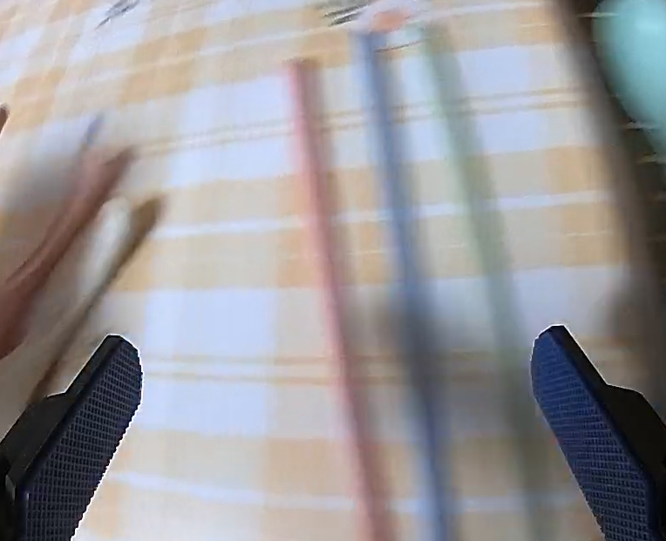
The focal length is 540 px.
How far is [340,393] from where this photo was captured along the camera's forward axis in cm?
17.9

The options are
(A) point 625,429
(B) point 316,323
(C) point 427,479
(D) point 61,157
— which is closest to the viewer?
(A) point 625,429

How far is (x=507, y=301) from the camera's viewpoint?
174 millimetres

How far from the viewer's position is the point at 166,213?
227 mm

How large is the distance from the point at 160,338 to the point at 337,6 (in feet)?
0.587

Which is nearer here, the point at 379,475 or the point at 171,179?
the point at 379,475

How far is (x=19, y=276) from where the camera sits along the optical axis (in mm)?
236

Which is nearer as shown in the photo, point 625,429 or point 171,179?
point 625,429

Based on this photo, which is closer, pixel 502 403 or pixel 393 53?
pixel 502 403

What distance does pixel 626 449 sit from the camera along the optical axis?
0.074 m

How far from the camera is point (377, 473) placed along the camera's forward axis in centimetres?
16.6

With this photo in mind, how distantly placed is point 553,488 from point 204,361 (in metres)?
0.130

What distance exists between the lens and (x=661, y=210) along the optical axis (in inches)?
6.61

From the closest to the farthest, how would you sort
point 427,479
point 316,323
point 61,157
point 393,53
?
point 427,479 < point 316,323 < point 393,53 < point 61,157

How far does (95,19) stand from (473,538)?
14.08 inches

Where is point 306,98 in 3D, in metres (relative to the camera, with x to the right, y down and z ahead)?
(-0.012, -0.076, 0.228)

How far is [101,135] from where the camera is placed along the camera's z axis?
0.848 feet

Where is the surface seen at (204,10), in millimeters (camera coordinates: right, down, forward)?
(-74, -147, 274)

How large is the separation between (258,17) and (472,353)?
0.200m

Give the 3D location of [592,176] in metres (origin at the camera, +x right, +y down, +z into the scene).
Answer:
(0.096, -0.033, 0.180)

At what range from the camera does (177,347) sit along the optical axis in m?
0.202

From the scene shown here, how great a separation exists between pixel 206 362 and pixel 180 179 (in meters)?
0.086

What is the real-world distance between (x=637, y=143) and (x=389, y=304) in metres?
0.114
